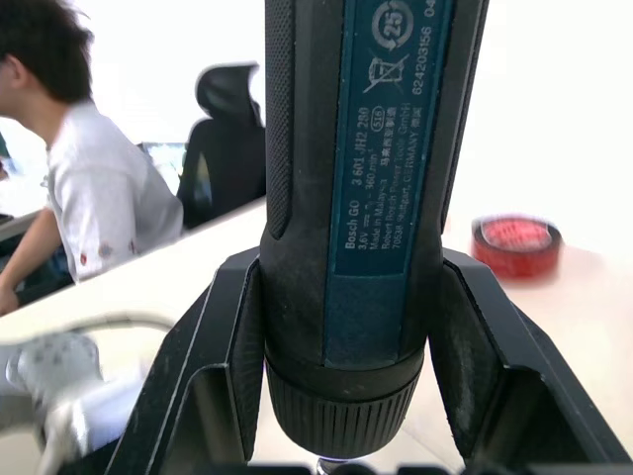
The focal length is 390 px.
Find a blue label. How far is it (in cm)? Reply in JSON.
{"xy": [394, 44], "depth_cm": 5.7}
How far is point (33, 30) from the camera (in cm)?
76.6
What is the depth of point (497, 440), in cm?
6.2
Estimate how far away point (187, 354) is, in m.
0.061
